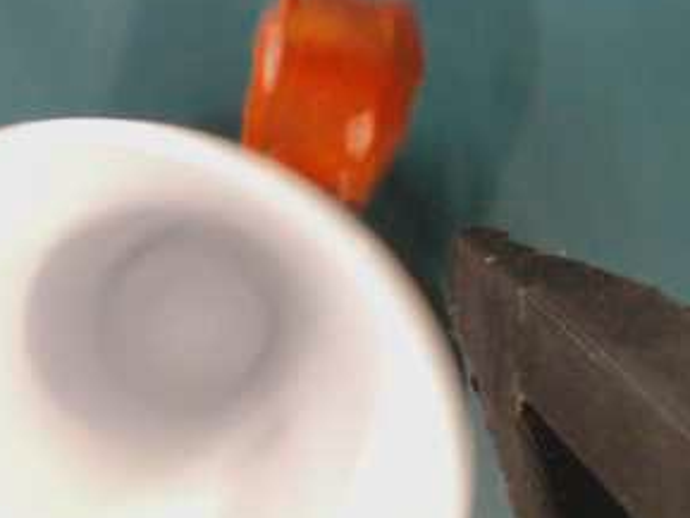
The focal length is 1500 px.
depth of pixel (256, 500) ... 24.3 cm.
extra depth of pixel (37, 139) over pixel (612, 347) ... 10.7 cm.
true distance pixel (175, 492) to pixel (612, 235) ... 9.4 cm.
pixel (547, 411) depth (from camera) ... 10.1 cm.
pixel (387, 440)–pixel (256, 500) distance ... 2.7 cm.
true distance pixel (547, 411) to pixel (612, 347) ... 1.4 cm.
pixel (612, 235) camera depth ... 27.8 cm.
